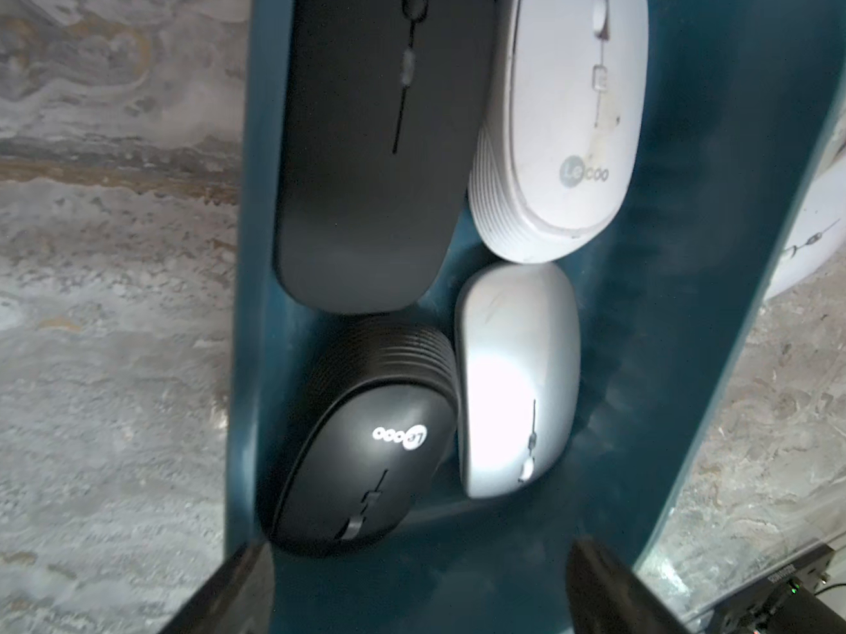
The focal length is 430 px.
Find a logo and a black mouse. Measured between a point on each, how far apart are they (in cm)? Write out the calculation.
Logo: at (411, 439), depth ≈ 15.0 cm
Black mouse: at (373, 428), depth ≈ 14.3 cm
Offset in the image plane ≈ 1.4 cm
Depth offset = 15.0 - 14.3 = 0.7 cm
Straight-line distance = sqrt(offset in the image plane^2 + depth offset^2) = sqrt(1.4^2 + 0.7^2) = 1.6 cm
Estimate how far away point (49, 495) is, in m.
0.141
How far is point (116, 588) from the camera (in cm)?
16.2
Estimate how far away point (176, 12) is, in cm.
11.3
